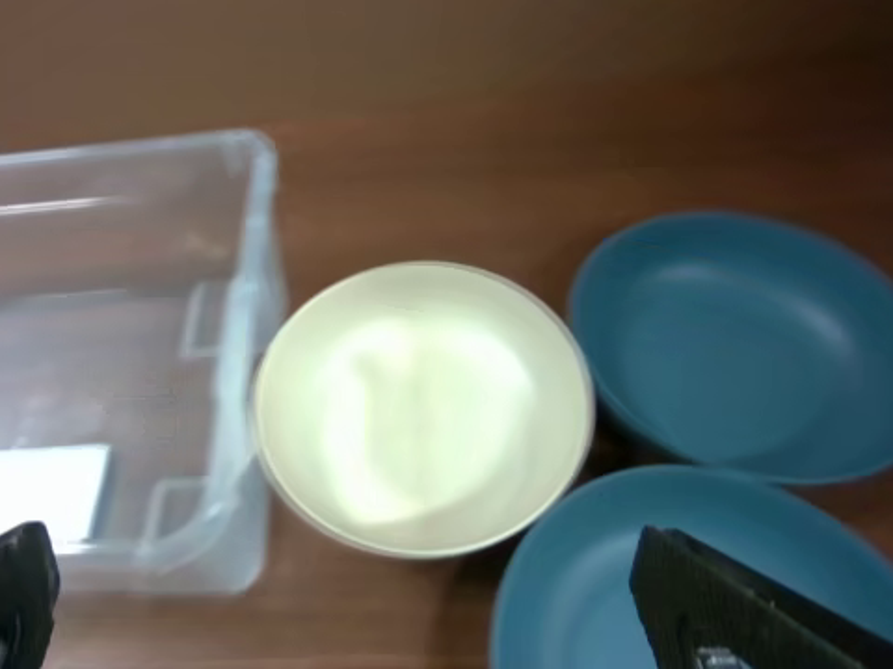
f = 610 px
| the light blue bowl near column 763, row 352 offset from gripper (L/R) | 27 centimeters to the right |
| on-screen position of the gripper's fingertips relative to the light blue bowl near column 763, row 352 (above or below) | below |
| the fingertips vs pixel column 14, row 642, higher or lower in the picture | higher |
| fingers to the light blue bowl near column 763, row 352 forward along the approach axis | 29 centimeters |
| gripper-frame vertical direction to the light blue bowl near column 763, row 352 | down |
